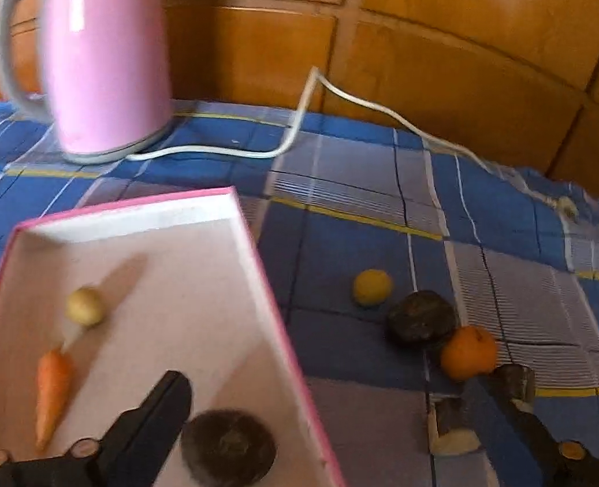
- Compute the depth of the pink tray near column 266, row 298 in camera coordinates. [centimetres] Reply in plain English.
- From the lens, the pink tray near column 266, row 298 is about 19.8cm away.
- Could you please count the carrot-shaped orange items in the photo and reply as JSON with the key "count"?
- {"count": 1}
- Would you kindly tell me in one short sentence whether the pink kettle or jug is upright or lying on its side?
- It is standing upright.
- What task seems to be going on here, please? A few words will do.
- Sorting small items into a box
